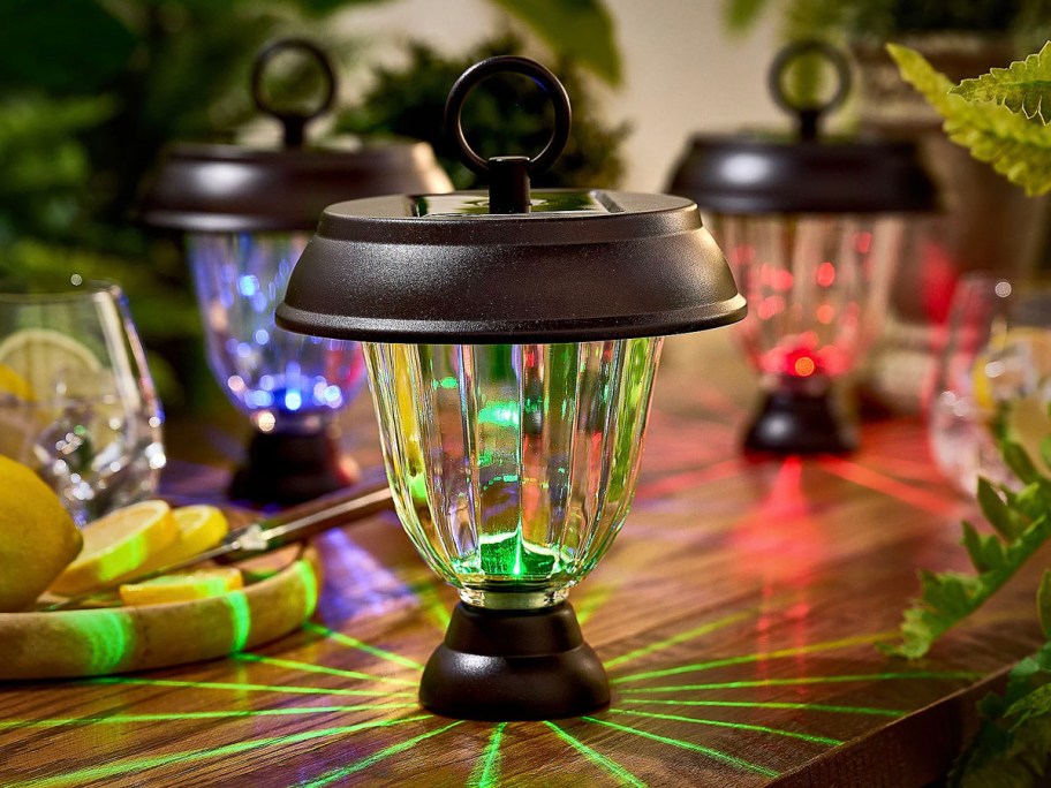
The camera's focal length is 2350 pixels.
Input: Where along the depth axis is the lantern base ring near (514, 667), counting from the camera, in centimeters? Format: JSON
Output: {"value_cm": 78.5}
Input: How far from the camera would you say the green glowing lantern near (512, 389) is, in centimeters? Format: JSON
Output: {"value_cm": 75.8}
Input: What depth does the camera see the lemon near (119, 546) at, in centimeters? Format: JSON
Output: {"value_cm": 85.6}
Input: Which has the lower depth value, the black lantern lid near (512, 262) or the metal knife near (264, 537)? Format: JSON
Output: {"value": "black lantern lid"}
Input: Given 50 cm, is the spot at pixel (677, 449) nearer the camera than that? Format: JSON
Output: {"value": false}
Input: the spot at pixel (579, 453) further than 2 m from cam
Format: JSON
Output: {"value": false}
